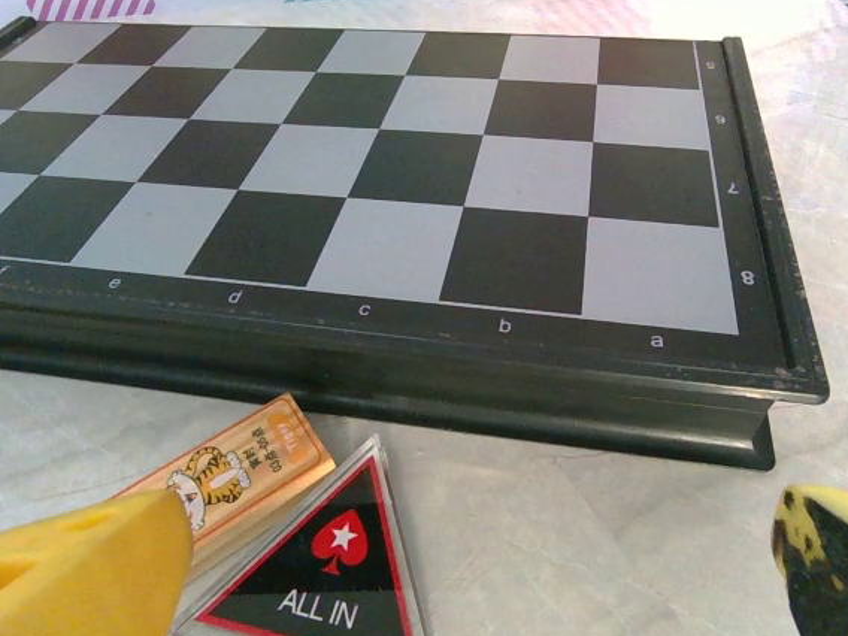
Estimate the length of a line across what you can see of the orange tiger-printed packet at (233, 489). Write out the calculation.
Physical size ≈ 3.1 cm
Edges: (203, 443), (261, 532)
Size in the image = √((261 − 203)² + (532 − 443)²) = 106 px
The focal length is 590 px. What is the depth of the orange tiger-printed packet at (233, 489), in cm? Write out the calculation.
Distance from the camera = focal length × physical size / size in the image = 590 × 3.1 / 106 = 17.3 cm
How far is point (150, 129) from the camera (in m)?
0.229
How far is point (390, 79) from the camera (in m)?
0.244
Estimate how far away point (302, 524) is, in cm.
15.9
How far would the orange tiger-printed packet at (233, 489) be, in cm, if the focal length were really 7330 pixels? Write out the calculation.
Distance from the camera = focal length × physical size / size in the image = 7330 × 3.1 / 106 = 214.4 cm
